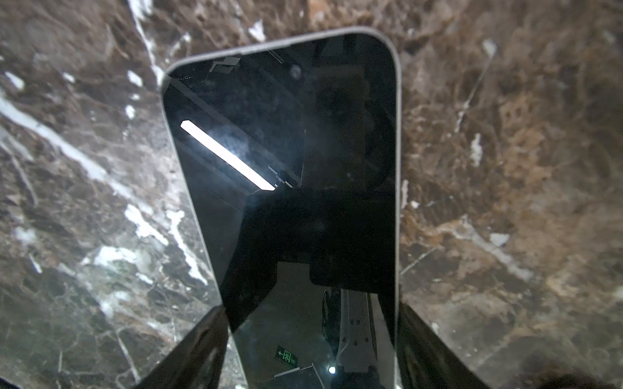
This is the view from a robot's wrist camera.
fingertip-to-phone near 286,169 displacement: 8 mm to the left, then 59 mm up, then 12 mm forward
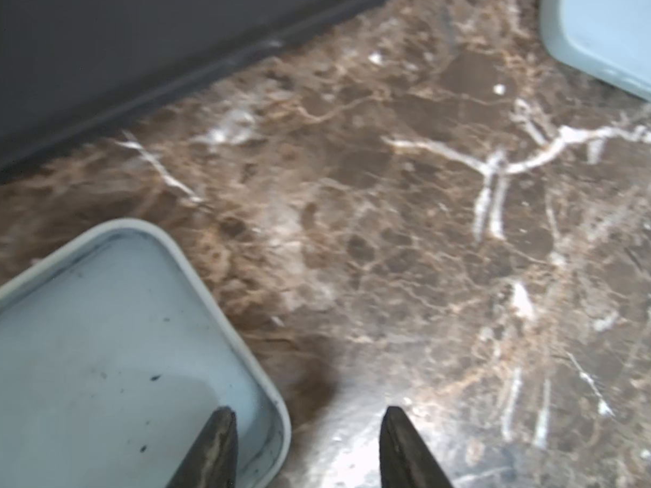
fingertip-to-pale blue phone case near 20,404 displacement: 67 mm to the left, then 13 mm up, then 2 mm back
